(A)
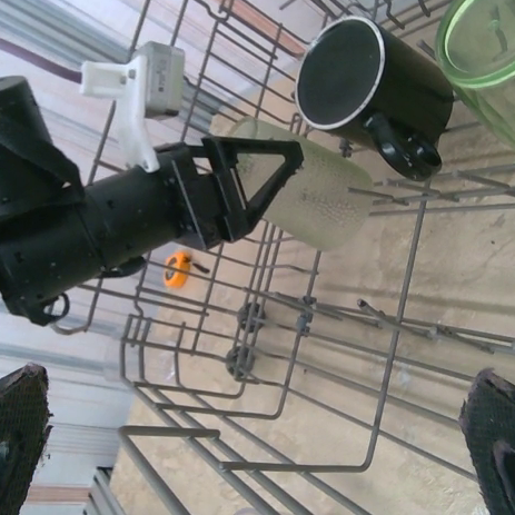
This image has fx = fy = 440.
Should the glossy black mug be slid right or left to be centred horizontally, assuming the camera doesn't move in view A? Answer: left
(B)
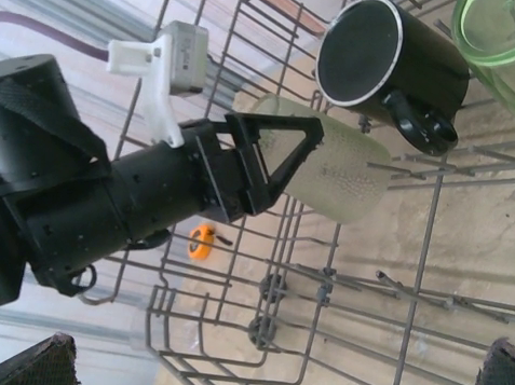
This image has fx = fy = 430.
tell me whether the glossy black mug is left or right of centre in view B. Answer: right
